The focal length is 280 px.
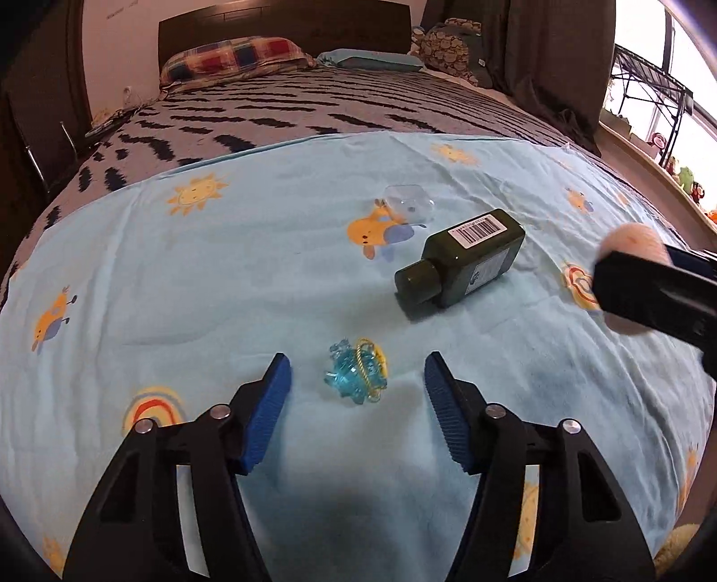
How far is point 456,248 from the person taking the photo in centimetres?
13.0

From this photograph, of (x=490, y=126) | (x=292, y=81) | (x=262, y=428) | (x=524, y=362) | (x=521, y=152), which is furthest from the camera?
(x=292, y=81)

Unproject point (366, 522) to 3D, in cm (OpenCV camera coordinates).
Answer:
(0.3, 9.0, 7.8)

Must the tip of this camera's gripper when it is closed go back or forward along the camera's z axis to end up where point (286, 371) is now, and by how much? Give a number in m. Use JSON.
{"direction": "back", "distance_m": 0.020}

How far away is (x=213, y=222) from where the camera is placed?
0.617 feet

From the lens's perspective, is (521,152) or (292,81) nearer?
(521,152)

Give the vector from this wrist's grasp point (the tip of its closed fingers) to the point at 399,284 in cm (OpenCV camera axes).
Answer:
(2.1, -3.7, 0.9)

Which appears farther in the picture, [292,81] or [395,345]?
[292,81]

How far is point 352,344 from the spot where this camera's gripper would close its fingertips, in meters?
0.008

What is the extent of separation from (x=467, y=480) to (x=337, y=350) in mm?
86

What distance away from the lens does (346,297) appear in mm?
149

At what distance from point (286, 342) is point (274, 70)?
1.231 meters

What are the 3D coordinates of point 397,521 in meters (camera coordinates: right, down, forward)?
(0.015, 0.091, 0.079)

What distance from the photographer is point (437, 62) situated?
1.158m

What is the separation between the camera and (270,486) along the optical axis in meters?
0.084

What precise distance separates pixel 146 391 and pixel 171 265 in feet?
0.296

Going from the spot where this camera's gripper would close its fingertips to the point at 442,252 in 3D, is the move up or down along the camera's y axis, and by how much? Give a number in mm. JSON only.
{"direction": "up", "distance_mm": 53}

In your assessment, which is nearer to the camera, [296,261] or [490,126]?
[296,261]

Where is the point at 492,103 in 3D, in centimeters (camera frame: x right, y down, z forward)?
(49.5, -69.1, 76.8)

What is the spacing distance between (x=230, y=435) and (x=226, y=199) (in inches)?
7.99

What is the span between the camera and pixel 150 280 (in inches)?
5.83

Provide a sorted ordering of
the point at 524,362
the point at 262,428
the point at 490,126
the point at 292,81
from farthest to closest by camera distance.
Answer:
the point at 292,81
the point at 490,126
the point at 524,362
the point at 262,428

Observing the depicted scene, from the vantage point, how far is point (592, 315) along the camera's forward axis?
14.4 cm

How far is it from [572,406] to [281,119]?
1.619 feet

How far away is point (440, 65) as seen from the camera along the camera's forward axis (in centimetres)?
116.0

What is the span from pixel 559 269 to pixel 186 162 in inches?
16.40

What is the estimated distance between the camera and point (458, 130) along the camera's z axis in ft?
1.216
